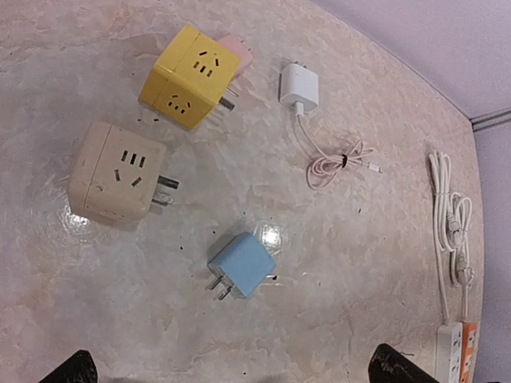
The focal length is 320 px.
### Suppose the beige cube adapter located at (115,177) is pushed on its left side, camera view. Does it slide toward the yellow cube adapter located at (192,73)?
yes

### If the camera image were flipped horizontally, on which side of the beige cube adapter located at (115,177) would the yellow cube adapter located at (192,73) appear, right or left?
left

